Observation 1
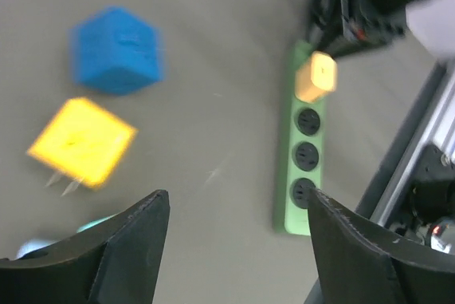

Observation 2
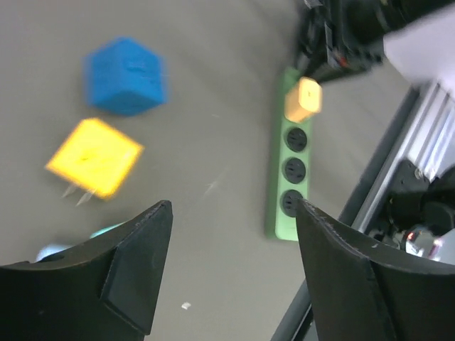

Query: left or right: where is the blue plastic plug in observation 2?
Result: Left
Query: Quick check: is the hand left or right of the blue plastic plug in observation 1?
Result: Right
